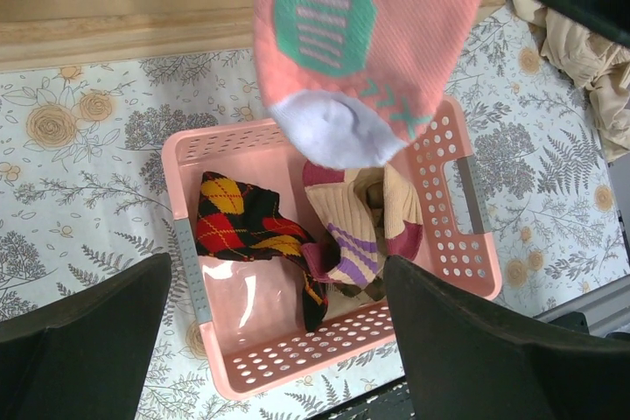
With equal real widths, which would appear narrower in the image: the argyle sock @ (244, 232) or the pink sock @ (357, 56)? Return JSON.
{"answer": "the argyle sock"}
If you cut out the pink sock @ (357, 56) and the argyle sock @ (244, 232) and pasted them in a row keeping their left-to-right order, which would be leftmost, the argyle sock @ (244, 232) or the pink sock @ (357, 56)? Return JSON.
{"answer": "the argyle sock"}
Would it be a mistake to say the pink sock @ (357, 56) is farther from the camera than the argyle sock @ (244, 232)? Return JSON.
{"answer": "yes"}
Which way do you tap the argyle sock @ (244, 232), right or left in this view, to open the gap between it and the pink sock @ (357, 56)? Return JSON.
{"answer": "left"}
